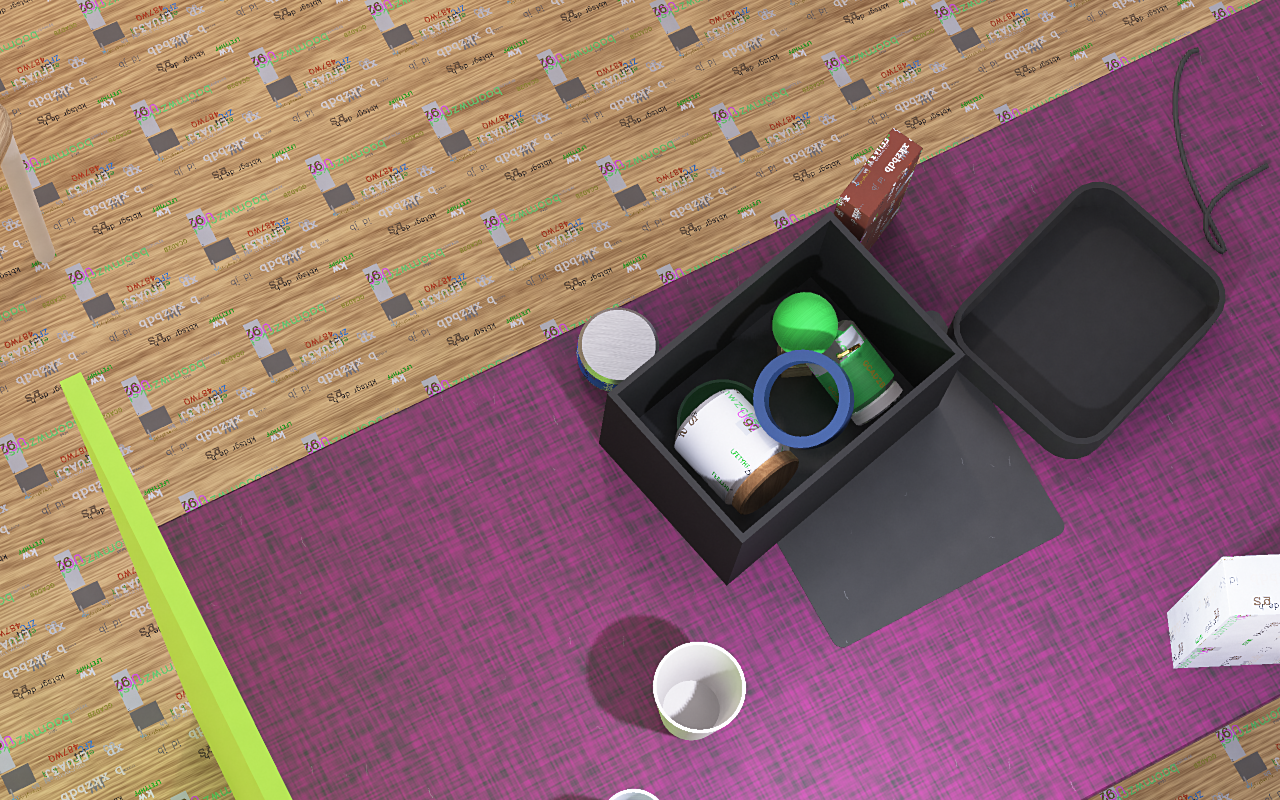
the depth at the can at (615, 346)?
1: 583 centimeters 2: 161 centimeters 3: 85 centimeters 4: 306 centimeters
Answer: 4
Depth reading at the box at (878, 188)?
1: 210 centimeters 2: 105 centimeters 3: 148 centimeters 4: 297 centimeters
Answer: 4
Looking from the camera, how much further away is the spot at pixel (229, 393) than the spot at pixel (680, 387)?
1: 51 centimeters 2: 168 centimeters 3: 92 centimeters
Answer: 3
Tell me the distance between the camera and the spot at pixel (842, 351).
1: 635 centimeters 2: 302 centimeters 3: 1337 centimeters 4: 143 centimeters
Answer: 2
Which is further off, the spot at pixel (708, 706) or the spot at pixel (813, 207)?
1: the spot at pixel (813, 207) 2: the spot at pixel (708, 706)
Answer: 1
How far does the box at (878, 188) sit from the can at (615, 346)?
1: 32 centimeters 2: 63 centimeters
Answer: 1
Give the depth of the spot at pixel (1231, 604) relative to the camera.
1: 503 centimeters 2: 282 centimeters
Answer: 2
